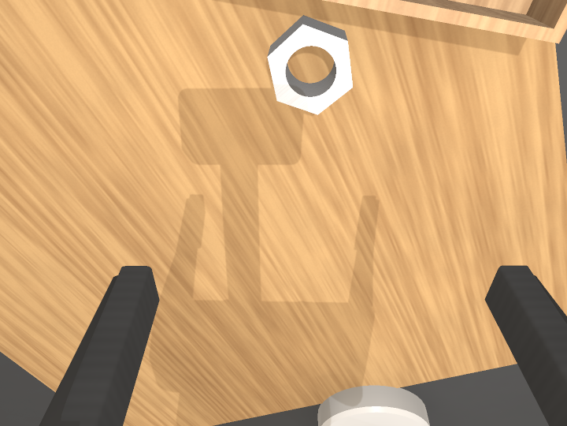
How long would a straight line from pixel <252, 222> to the nut seen at <318, 90> be? -> Around 0.089 m.
What is the distance between pixel <113, 218> and pixel <91, 128>, measured point to point? -> Around 0.056 m.
Between pixel <439, 163> and pixel <316, 364>, how far is it? -> Around 0.181 m.
